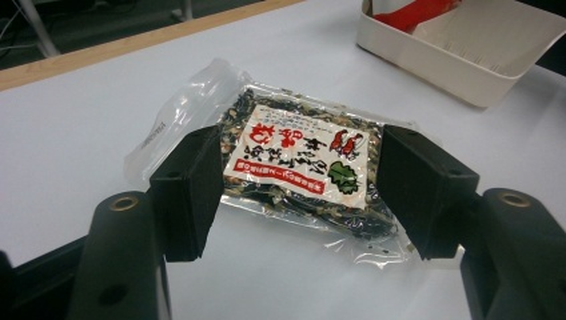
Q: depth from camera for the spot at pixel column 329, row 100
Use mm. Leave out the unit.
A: 346
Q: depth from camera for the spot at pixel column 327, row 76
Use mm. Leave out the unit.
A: 382
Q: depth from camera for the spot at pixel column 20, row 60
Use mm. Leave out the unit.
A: 1367
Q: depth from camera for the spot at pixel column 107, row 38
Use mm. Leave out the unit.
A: 1581
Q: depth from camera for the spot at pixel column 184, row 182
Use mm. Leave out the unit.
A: 73
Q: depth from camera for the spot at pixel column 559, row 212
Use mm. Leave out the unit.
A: 275
